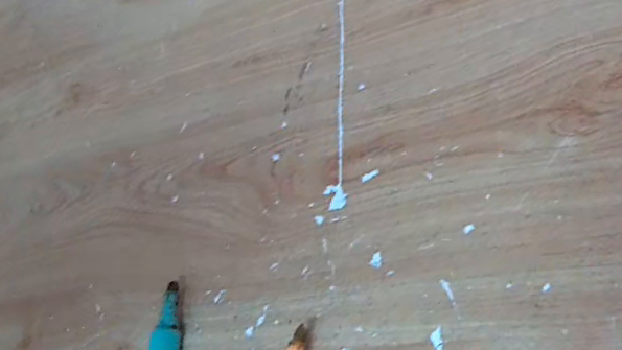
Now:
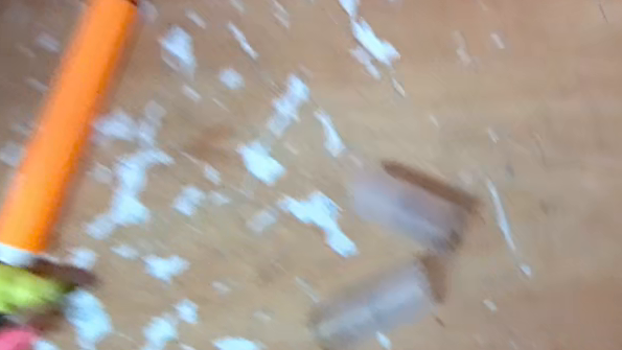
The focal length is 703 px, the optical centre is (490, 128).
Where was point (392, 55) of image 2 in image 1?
out of view
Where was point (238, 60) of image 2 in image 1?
out of view
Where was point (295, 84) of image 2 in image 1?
out of view
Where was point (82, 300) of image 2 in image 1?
out of view
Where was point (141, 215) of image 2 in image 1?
out of view
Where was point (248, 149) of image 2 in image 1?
out of view
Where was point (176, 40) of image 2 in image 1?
out of view
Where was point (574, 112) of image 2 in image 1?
out of view
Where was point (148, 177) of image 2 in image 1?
out of view
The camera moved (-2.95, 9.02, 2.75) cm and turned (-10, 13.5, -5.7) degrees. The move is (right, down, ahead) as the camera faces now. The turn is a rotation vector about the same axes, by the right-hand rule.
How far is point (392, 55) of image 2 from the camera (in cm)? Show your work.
In image 1: out of view, so can't triangulate
Depth by eye ≈ 24.8 cm
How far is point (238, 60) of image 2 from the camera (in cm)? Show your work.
In image 1: out of view, so can't triangulate
Depth by eye ≈ 26.3 cm
